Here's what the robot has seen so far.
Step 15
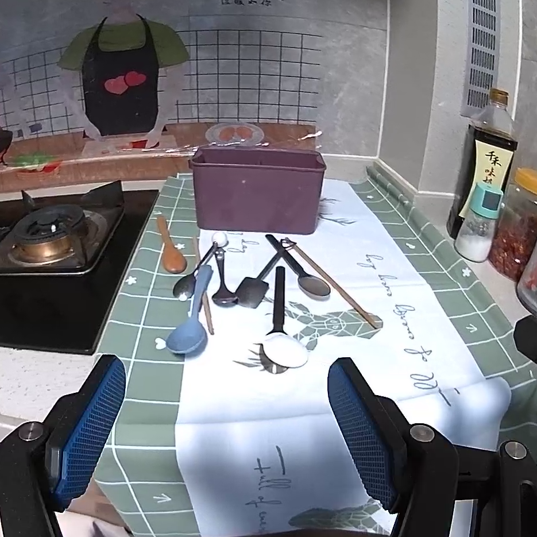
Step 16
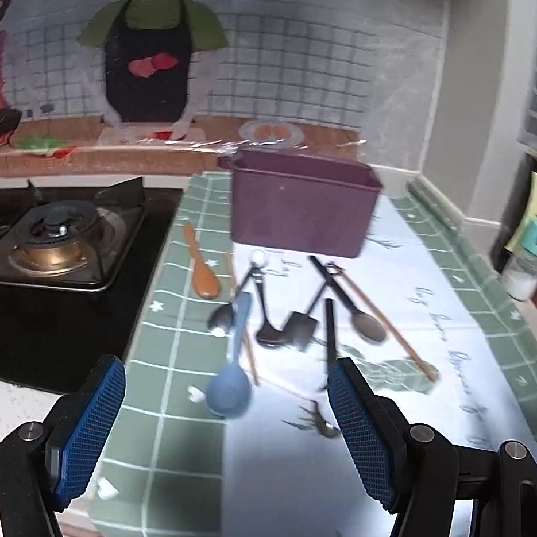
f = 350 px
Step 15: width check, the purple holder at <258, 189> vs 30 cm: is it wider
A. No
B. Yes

A

